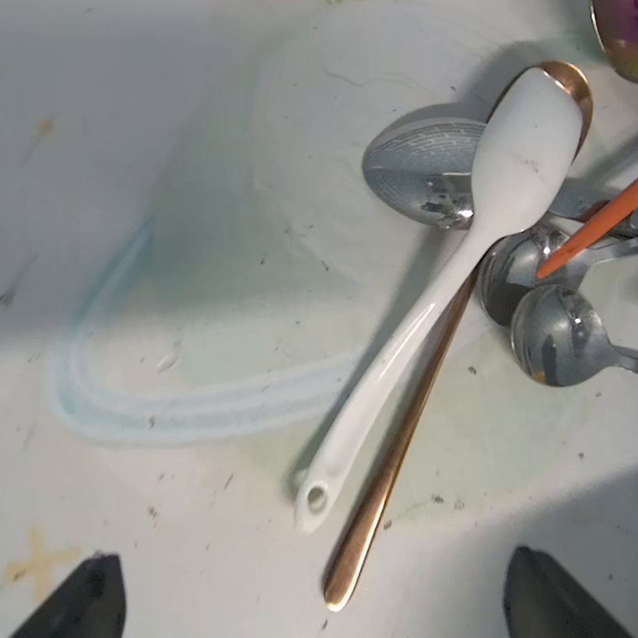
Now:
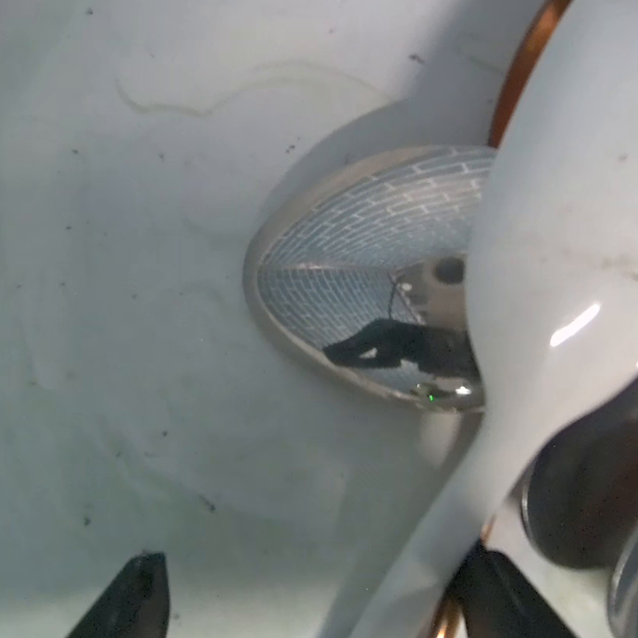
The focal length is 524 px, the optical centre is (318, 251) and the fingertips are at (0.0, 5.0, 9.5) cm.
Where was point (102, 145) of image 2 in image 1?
[309, 85]
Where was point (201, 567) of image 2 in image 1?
[316, 299]
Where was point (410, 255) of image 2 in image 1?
[434, 169]
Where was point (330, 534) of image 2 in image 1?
[381, 293]
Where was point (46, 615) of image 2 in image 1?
[228, 307]
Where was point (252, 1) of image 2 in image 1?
[388, 45]
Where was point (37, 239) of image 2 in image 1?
[268, 119]
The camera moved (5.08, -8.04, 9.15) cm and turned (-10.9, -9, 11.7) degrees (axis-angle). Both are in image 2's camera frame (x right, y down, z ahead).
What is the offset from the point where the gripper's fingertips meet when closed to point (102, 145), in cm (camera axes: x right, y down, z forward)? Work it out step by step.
In image 1: (309, 85)
Lens distortion: small
Without the rotation = (309, 85) rotated by (10.9, 9, -11.7) degrees = (347, -37)
Parallax in x = 347 - 102 = 245 px
Pixels from centre = 347 - 318 = 29 px
Depth = (focal length * move right - pixels from centre * move ahead) / parallax = (524 * 5.08 - 29 * 9.15) / 245 = (2661.92 - 265.35) / 245 = 2396.57 / 245 = 9.8 cm
Right of the camera = (x - centre x) * depth / focal length = (102 - 318) * 9.8 / 524 = -4.0 cm
Down from the camera = (y - centre y) * depth / focal length = (145 - 251) * 9.8 / 524 = -2.0 cm
From the fingertips = (right, down, depth) - fingertips = (-4.0, -2.0, 9.8) - (0.0, 5.0, 9.5) = (-4.0, -7.0, 0.3) cm
Between the fingers? no
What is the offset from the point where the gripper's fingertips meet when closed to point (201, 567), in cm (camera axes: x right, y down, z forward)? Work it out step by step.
In image 1: (316, 299)
Lens distortion: small
Without the rotation = (316, 299) rotated by (10.9, 9, -11.7) degrees = (398, 190)
Parallax in y = 190 - 567 = -377 px
Pixels from centre = 190 - 251 = -61 px
Depth = (focal length * move down - pixels from centre * move ahead) / parallax = (524 * (-8.04) - (-61) * 9.15) / (-377) = (-4212.96 - (-558.15)) / (-377) = -3654.81 / (-377) = 9.7 cm
Right of the camera: about -2.2 cm
Down from the camera: about 5.4 cm
From the fingertips = (right, down, depth) - fingertips = (-2.2, 5.4, 9.7) - (0.0, 5.0, 9.5) = (-2.2, 0.4, 0.2) cm
Between the fingers? maybe
